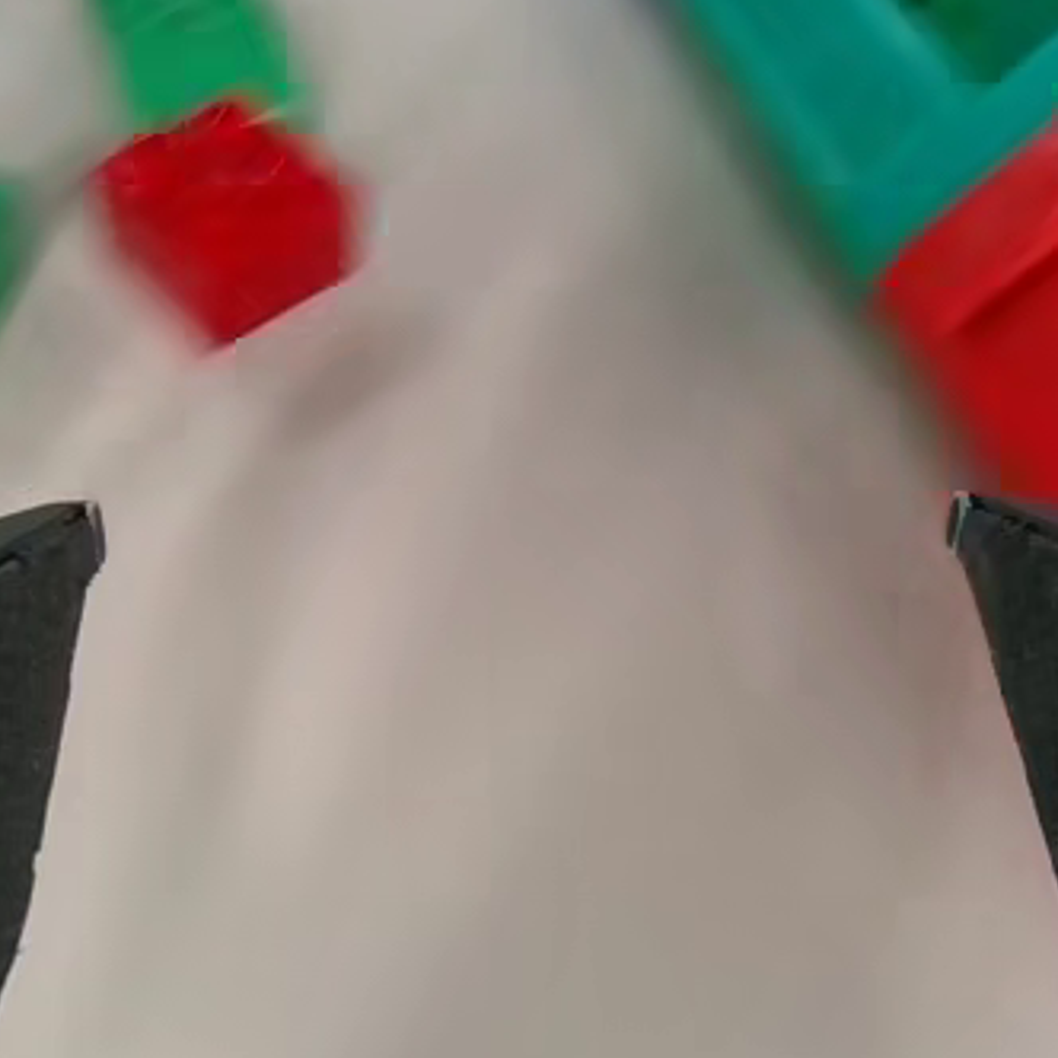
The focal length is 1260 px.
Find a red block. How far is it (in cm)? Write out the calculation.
Position in the image: (224, 208)
Opposite edges: (178, 126), (284, 312)
Apparent size = sqrt((284 - 178)^2 + (312 - 126)^2) = 214 px
Physical size ≈ 3.5 cm
Distance = focal length * physical size / apparent size = 1260 * 3.5 / 214 = 20.6 cm
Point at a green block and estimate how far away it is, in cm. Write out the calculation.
Position in the image: (189, 23)
Opposite edges: (116, 72), (275, 16)
Apparent size = sqrt((275 - 116)^2 + (72 - 16)^2) = 169 px
Physical size ≈ 3.2 cm
Distance = focal length * physical size / apparent size = 1260 * 3.2 / 169 = 23.9 cm
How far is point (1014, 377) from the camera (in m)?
0.17
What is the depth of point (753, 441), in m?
0.20
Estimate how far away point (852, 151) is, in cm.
19.9
